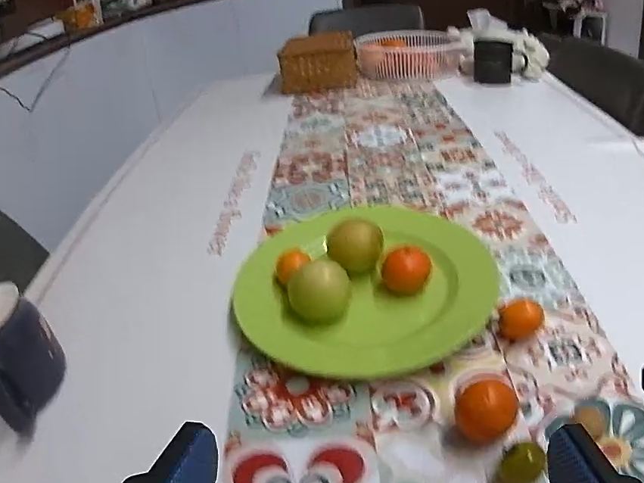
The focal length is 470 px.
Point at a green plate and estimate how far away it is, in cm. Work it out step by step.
Position in the image: (385, 332)
Opposite edges: (233, 292), (497, 292)
Span in pixels = 497 - 233 = 264 px
Physical span ≈ 21.4 cm
Distance = focal length × physical span / span in pixels = 470 × 21.4 / 264 = 38.1 cm
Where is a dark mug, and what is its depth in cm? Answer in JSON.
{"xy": [15, 356], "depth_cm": 27.4}
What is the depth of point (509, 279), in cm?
39.8
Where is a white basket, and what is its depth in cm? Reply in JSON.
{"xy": [393, 56], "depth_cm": 90.3}
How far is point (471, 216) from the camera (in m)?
0.481
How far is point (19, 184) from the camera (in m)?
0.917
